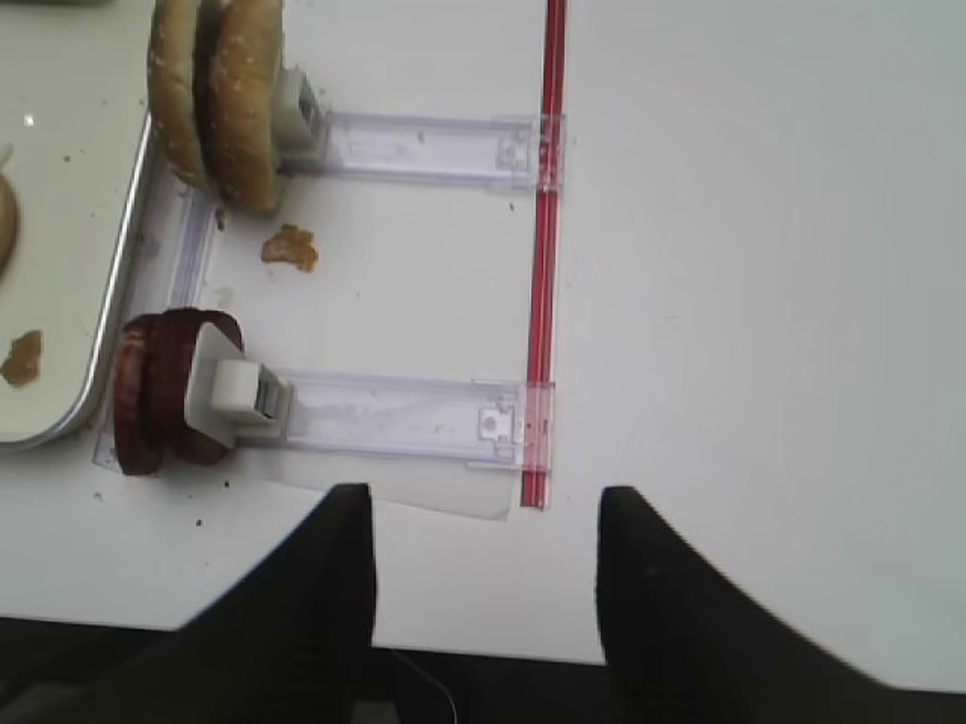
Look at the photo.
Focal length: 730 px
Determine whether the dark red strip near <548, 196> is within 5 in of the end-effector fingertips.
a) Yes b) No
b
